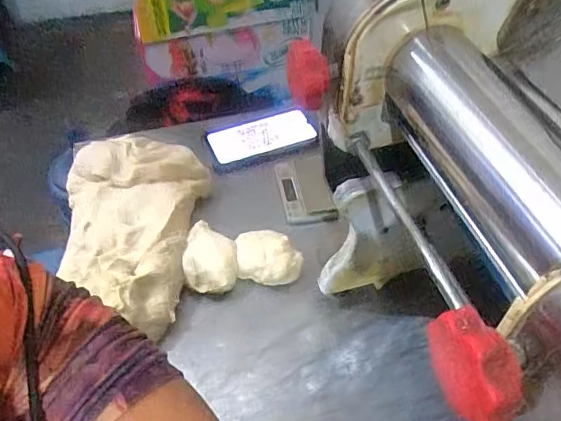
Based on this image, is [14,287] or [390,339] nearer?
[14,287]

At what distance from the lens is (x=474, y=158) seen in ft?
1.383

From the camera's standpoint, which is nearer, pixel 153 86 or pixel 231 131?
pixel 231 131

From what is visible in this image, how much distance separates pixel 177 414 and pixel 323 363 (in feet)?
0.916

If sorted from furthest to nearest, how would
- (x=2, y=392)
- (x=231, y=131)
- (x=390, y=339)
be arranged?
(x=231, y=131), (x=390, y=339), (x=2, y=392)

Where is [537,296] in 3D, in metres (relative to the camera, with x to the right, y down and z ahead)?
(0.099, 0.033, 0.197)

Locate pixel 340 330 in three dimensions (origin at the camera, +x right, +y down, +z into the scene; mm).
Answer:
(67, 133, 557)

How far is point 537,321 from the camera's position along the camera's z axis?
19.8 centimetres

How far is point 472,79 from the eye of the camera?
1.206 feet

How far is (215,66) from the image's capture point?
3.512 ft

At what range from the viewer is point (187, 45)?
0.999 m

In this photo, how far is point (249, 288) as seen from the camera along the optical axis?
590 millimetres

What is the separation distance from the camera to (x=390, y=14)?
0.311 meters

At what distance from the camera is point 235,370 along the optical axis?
521 millimetres

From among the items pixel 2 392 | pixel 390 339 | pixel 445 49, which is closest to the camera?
pixel 2 392

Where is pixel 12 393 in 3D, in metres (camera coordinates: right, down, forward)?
(-0.138, 0.094, 0.255)

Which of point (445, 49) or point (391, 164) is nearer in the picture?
point (445, 49)

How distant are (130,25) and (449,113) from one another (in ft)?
2.414

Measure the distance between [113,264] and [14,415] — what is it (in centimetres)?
30.4

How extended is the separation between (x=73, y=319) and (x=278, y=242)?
0.324 metres

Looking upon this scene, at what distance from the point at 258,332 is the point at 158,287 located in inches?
4.73

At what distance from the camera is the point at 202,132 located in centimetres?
75.1

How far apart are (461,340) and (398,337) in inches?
14.45
